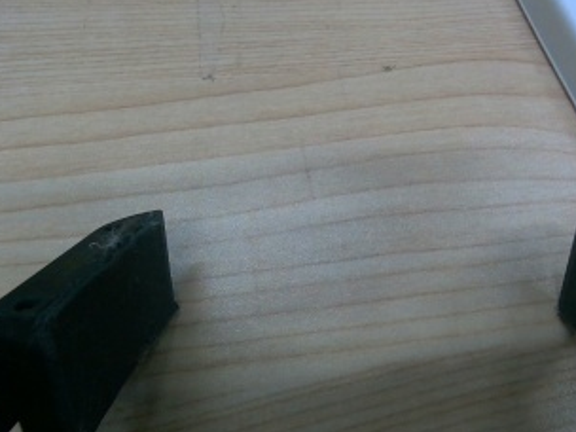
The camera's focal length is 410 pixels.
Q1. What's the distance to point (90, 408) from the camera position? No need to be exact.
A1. 0.07 meters

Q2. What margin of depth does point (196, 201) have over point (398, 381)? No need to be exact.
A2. 0.02 meters

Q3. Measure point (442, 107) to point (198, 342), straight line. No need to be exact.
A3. 0.09 meters

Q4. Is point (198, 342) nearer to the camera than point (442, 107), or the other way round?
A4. point (198, 342)

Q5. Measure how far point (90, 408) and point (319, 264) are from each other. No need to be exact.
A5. 0.05 meters

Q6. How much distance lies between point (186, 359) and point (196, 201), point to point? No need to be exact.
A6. 0.04 meters

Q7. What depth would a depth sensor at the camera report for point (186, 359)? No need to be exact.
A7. 0.09 meters

